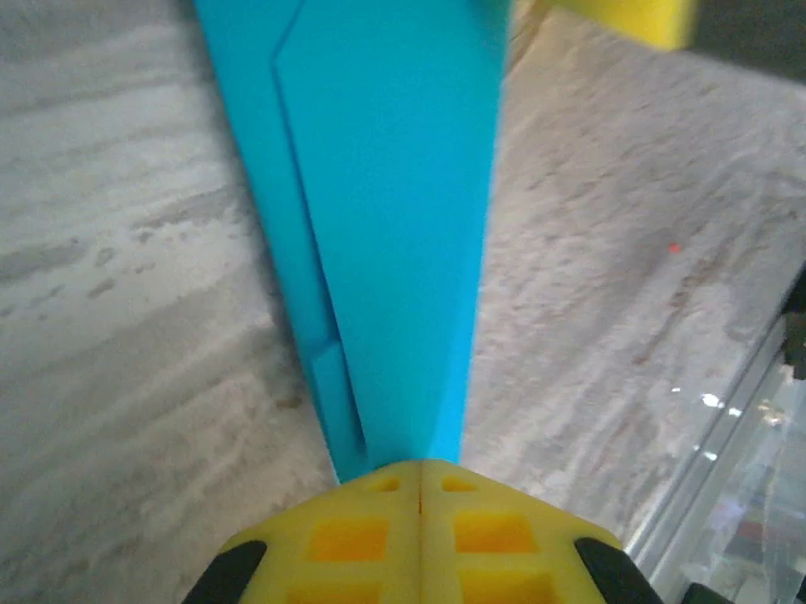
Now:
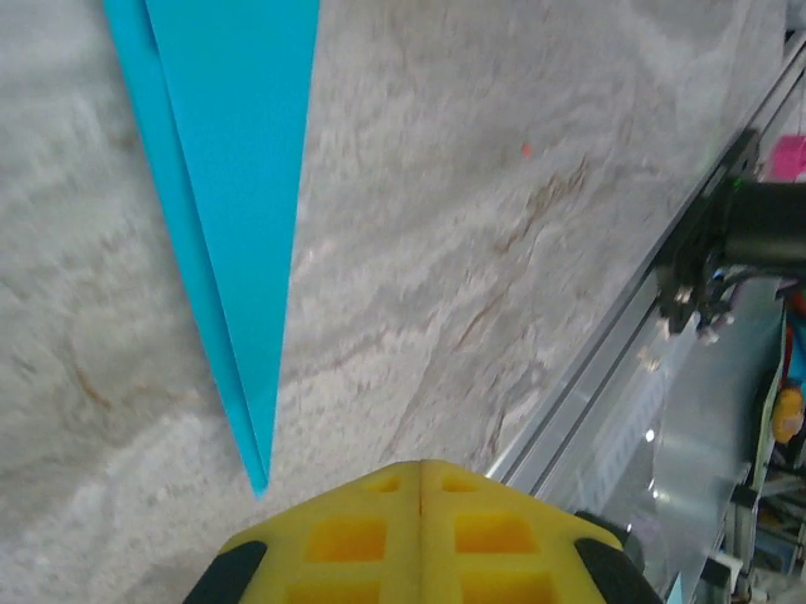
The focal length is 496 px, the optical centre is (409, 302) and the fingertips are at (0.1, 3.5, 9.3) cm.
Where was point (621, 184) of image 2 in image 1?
[761, 242]
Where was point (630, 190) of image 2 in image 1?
[769, 245]
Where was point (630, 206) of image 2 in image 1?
[767, 263]
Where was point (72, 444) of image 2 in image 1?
out of view
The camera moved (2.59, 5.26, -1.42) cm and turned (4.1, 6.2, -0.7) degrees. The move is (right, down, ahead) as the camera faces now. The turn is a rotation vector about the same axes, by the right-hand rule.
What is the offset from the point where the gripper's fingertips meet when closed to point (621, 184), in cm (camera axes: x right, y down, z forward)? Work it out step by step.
Match in image 1: (761, 242)
Lens distortion: small
Corrected for the turn = (761, 242) rotated by (-4.1, -6.2, 0.7) degrees = (685, 284)
Disparity in y = 284 - 184 = 100 px
Pixels from centre = 284 - 302 = -18 px
Depth = (focal length * move down - pixels from centre * move ahead) / disparity = (496 * 5.26 - (-18) * (-1.42)) / 100 = (2608.96 - 25.56) / 100 = 2583.4 / 100 = 25.8 cm
Right of the camera = (x - centre x) * depth / focal length = (621 - 409) * 25.8 / 496 = 11.0 cm
Down from the camera = (y - centre y) * depth / focal length = (184 - 302) * 25.8 / 496 = -6.1 cm
From the fingertips = (right, down, depth) - fingertips = (11.0, -6.1, 25.8) - (0.1, 3.5, 9.3) = (10.9, -9.6, 16.5) cm
Between the fingers? no
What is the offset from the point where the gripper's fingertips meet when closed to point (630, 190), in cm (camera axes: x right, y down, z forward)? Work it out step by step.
Match in image 1: (769, 245)
Lens distortion: small
Corrected for the turn = (769, 245) rotated by (-4.1, -6.2, 0.7) degrees = (692, 287)
Disparity in y = 287 - 190 = 97 px
Pixels from centre = 287 - 302 = -15 px
Depth = (focal length * move down - pixels from centre * move ahead) / disparity = (496 * 5.26 - (-15) * (-1.42)) / 97 = (2608.96 - 21.3) / 97 = 2587.66 / 97 = 26.7 cm
Right of the camera = (x - centre x) * depth / focal length = (630 - 409) * 26.7 / 496 = 11.9 cm
Down from the camera = (y - centre y) * depth / focal length = (190 - 302) * 26.7 / 496 = -6.0 cm
From the fingertips = (right, down, depth) - fingertips = (11.9, -6.0, 26.7) - (0.1, 3.5, 9.3) = (11.8, -9.5, 17.4) cm
Between the fingers? no
